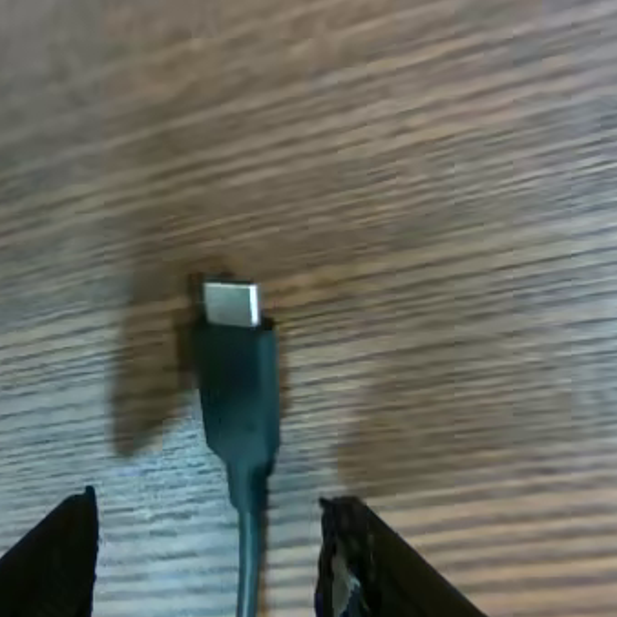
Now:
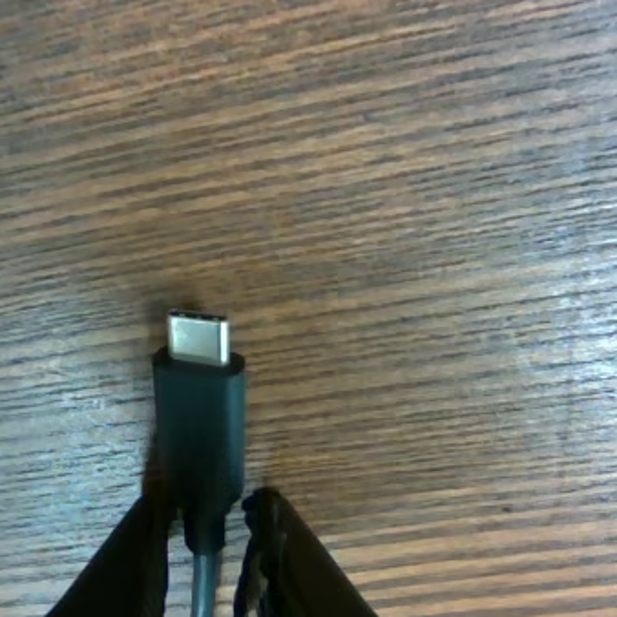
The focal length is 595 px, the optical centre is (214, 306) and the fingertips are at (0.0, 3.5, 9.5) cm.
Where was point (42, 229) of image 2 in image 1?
[101, 210]
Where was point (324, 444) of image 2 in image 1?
[361, 406]
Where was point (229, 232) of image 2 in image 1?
[263, 205]
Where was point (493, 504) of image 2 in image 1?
[535, 467]
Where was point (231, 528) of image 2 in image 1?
[275, 491]
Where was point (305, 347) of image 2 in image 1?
[337, 311]
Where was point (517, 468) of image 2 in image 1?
[555, 428]
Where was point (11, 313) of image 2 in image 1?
[76, 287]
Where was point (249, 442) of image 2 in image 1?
[287, 404]
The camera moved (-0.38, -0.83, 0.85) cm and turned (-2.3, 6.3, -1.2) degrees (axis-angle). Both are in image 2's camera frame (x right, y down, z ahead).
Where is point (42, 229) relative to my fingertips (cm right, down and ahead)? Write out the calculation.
In image 1: (101, 210)
Lens distortion: small
Corrected for the turn = (101, 210) rotated by (2.3, -6.3, 1.2) degrees = (33, 179)
Parallax in y = 179 - 229 = -50 px
Pixels from centre = 179 - 306 = -127 px
Depth = (focal length * move down - pixels from centre * move ahead) / parallax = (595 * (-0.83) - (-127) * 0.85) / (-50) = (-493.85 - (-107.95)) / (-50) = -385.9 / (-50) = 7.7 cm
Right of the camera = (x - centre x) * depth / focal length = (42 - 214) * 7.7 / 595 = -2.2 cm
Down from the camera = (y - centre y) * depth / focal length = (229 - 306) * 7.7 / 595 = -1.0 cm
Offset = (right, down, depth) - fingertips = (-2.2, -1.0, 7.7) - (0.0, 3.5, 9.5) = (-2.2, -4.5, -1.8) cm
Would closing now pinch that exact spot? no
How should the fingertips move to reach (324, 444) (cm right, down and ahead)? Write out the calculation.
In image 1: (361, 406)
Lens distortion: small
Corrected for the turn = (361, 406) rotated by (2.3, -6.3, 1.2) degrees = (291, 382)
Parallax in y = 382 - 444 = -62 px
Pixels from centre = 382 - 306 = 76 px
Depth = (focal length * move down - pixels from centre * move ahead) / parallax = (595 * (-0.83) - 76 * 0.85) / (-62) = (-493.85 - 64.6) / (-62) = -558.45 / (-62) = 9.0 cm
Right of the camera = (x - centre x) * depth / focal length = (324 - 214) * 9.0 / 595 = 1.7 cm
Down from the camera = (y - centre y) * depth / focal length = (444 - 306) * 9.0 / 595 = 2.1 cm
Offset = (right, down, depth) - fingertips = (1.7, 2.1, 9.0) - (0.0, 3.5, 9.5) = (1.7, -1.4, -0.5) cm
Would closing now pinch that exact spot? maybe
